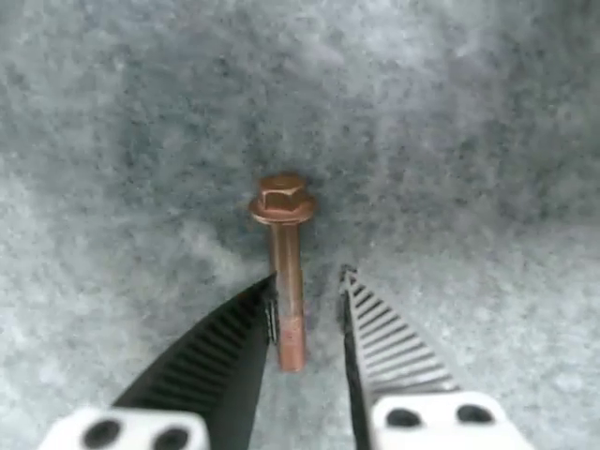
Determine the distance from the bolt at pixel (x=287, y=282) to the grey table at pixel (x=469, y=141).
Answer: 67 millimeters
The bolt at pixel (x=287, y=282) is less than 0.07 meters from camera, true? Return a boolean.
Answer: False
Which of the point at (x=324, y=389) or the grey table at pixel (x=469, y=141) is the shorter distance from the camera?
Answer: The grey table at pixel (x=469, y=141)
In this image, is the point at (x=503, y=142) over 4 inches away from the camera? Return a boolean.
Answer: True
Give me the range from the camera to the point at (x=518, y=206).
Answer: 129 millimeters
